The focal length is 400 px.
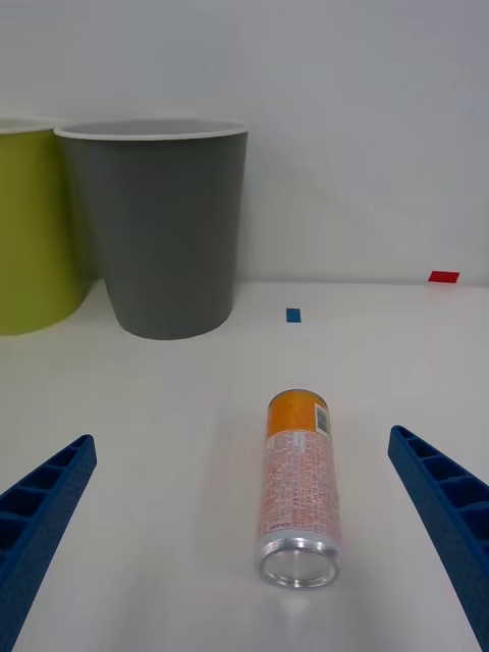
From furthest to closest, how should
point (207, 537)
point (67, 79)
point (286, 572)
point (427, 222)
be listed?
1. point (427, 222)
2. point (67, 79)
3. point (207, 537)
4. point (286, 572)

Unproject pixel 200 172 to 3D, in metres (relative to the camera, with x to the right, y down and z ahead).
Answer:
(-0.038, -0.147, 0.377)

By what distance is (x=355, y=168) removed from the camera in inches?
21.29

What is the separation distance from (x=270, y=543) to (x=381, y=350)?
0.981ft

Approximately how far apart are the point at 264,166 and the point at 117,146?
249 millimetres

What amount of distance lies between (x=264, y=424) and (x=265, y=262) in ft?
1.034

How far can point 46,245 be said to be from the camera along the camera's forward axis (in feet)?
1.539

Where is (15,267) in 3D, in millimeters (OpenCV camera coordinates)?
(-255, -70, 451)

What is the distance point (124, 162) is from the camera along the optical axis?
356 millimetres

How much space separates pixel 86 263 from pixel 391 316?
0.452 m

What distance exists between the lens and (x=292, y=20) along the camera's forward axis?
17.88 inches

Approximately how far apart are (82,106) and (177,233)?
0.258 meters

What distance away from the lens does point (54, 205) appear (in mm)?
462

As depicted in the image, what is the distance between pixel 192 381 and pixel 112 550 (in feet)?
0.601

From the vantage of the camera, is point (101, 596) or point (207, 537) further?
point (207, 537)

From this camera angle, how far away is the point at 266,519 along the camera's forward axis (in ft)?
0.812

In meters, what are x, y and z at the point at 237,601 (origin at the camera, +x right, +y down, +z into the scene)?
(-0.002, 0.168, 0.244)

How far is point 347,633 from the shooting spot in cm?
23.0

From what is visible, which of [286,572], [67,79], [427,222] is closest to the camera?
[286,572]

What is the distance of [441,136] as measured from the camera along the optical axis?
0.513 metres

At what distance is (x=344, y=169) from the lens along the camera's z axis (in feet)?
1.778

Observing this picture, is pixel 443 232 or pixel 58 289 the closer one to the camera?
pixel 58 289

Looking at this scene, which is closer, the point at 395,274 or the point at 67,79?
the point at 67,79
